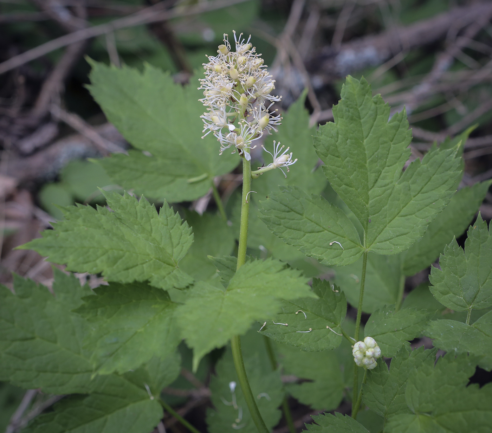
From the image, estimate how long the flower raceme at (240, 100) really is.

About 52 millimetres

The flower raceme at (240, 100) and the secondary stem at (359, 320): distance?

About 90 millimetres

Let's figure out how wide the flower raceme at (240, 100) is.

About 29 millimetres

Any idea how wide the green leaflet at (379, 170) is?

About 61 millimetres

